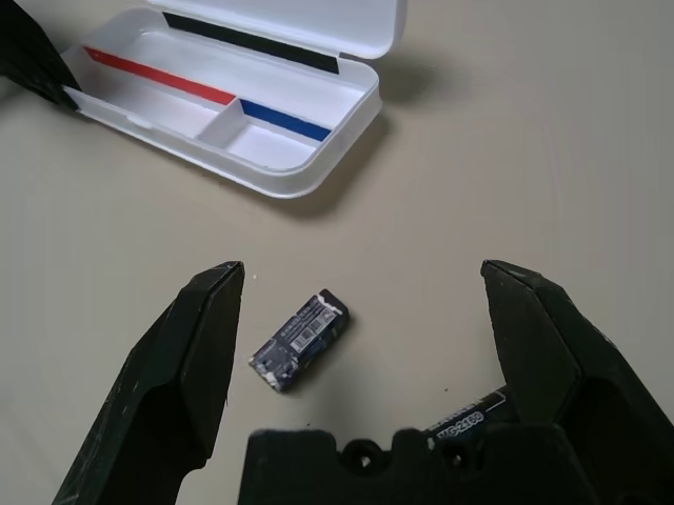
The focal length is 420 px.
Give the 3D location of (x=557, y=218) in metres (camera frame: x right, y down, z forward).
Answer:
(0.107, -0.016, 0.194)

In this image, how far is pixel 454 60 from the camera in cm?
25.1

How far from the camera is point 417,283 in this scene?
18.3 cm

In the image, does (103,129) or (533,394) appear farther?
(103,129)

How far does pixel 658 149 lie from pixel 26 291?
1.043ft

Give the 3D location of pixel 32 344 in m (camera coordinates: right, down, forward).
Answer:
(-0.131, 0.040, 0.181)

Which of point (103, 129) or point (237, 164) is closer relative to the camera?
point (237, 164)

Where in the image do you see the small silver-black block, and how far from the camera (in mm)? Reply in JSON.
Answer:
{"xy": [300, 341], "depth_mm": 164}

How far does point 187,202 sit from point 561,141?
0.197 metres

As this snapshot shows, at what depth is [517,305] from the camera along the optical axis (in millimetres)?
101

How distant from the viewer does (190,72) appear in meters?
0.260

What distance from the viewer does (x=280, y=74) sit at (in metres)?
0.251

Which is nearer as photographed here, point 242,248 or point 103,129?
point 242,248

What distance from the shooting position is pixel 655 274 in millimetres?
177

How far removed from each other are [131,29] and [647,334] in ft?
1.113

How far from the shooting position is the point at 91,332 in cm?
18.2

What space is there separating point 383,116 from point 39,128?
8.01 inches

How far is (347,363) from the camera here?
0.556 ft
